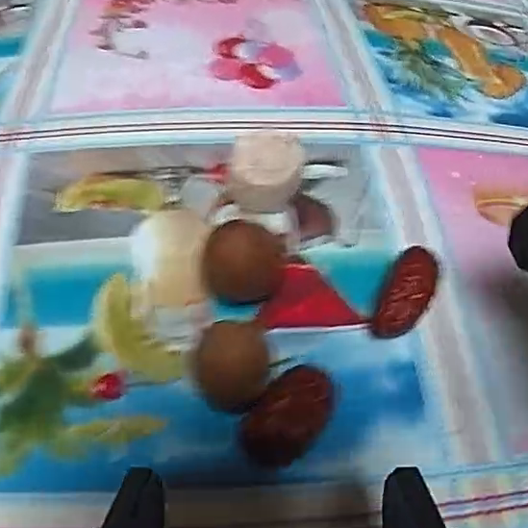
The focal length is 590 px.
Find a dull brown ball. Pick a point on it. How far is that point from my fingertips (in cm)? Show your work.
Where the fingertips would meet: at (268, 491), depth ~ 13.1 cm
Dull brown ball: at (230, 364), depth ~ 13.8 cm
Forward = object depth - fingertip depth = 13.8 - 13.1 = 0.7 cm
Right of the fingertips ~ -0.9 cm
Down from the fingertips ~ -2.8 cm
Straight-line distance = sqrt(forward**2 + right**2 + down**2) = sqrt(0.7**2 + (-0.9)**2 + (-2.8)**2) = 3.0 cm
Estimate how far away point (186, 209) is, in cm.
18.5
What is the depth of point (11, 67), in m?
0.223
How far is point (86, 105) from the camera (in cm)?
21.1
